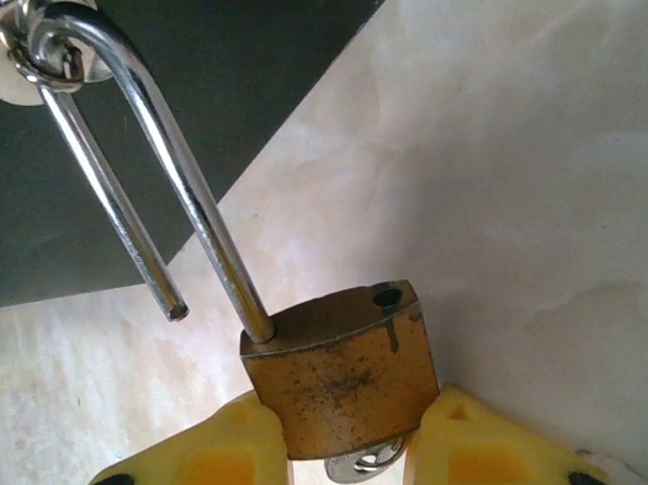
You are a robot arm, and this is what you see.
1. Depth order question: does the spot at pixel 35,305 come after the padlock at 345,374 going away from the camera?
Yes
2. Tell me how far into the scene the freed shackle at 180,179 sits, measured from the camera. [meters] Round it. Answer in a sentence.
Measured from the camera, the freed shackle at 180,179 is 0.07 meters away.
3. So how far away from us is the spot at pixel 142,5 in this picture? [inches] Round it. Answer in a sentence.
In camera coordinates, the spot at pixel 142,5 has a depth of 3 inches.
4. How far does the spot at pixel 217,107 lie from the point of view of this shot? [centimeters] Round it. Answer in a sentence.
The spot at pixel 217,107 lies at roughly 11 centimeters from the camera.
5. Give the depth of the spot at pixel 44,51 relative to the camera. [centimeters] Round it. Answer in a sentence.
From the lens, the spot at pixel 44,51 is about 7 centimeters away.
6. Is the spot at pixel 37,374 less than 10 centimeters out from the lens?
No
